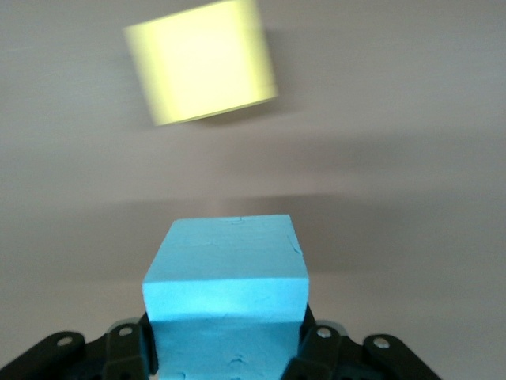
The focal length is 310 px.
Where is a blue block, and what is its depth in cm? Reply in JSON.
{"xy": [225, 285], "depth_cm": 11.2}
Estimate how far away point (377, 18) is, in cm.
23.1
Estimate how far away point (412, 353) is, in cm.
10.0
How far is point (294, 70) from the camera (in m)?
0.240
